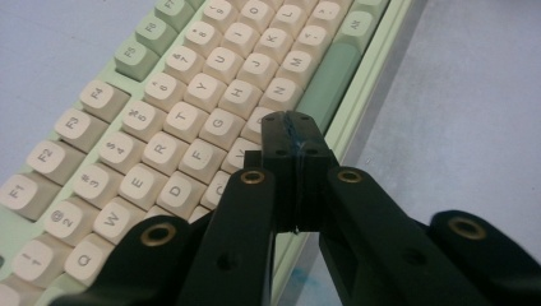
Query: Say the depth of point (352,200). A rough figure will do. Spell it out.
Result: seven centimetres
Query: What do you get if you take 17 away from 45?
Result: 28
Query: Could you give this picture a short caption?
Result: Black gripper over a pastel keyboard
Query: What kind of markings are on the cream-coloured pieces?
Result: Letters, numbers and symbols
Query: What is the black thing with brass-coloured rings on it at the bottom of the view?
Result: It looks like the gripper that the camera is mounted on.
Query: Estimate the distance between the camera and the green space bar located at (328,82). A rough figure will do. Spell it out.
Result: fourteen centimetres
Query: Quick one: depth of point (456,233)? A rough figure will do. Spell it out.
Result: six centimetres
